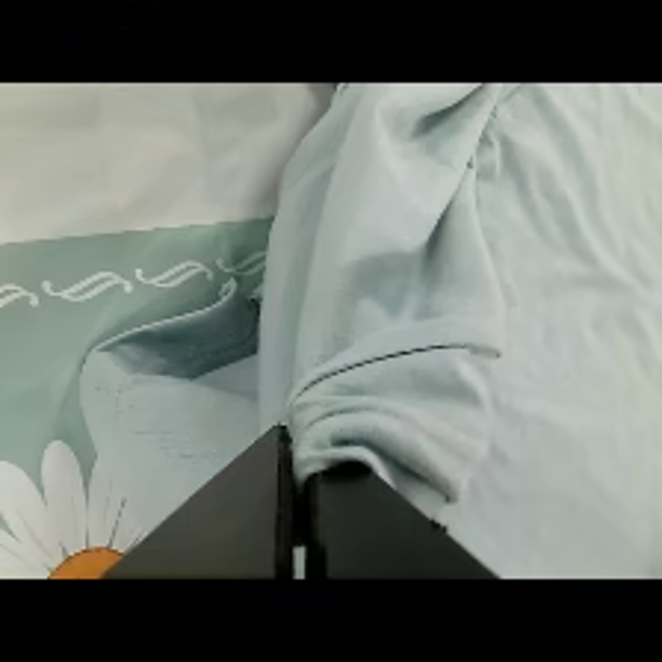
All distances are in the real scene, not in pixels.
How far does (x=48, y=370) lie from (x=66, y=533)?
0.058 metres

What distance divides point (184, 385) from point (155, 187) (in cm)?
7.8

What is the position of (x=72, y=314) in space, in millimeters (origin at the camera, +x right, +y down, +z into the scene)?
(-85, -10, 255)

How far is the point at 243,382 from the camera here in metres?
0.292

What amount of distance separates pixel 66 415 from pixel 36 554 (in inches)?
1.91

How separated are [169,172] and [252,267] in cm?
5.1

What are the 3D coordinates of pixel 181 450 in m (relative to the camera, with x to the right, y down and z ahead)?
(-0.049, 0.042, 0.276)

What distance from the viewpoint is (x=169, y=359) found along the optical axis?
0.276 m

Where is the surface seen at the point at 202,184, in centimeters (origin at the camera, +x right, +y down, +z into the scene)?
(-4.3, -6.3, 28.5)

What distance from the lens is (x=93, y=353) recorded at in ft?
0.848

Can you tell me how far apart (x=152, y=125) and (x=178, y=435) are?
0.121 meters

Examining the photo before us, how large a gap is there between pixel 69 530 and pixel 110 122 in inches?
5.90

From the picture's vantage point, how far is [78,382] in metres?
0.255

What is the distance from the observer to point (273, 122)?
305 mm

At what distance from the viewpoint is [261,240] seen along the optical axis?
0.300 metres

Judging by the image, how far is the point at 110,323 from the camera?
0.263 metres

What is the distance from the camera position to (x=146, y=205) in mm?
272

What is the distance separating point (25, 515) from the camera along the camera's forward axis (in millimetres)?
243
